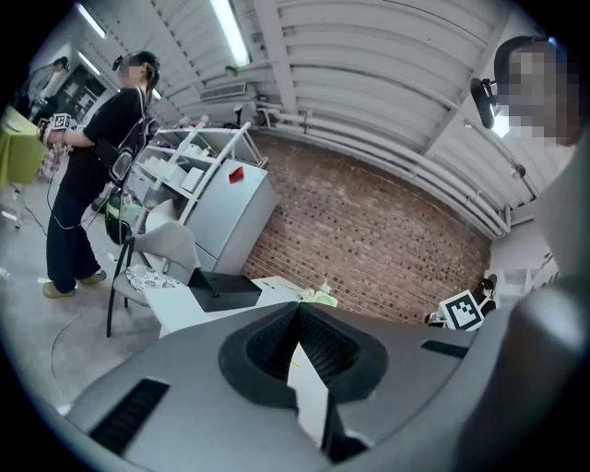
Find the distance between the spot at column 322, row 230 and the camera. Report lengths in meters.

1.57 m

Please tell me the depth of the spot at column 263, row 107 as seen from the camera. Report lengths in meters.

1.60 m

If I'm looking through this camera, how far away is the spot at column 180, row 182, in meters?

1.34 m

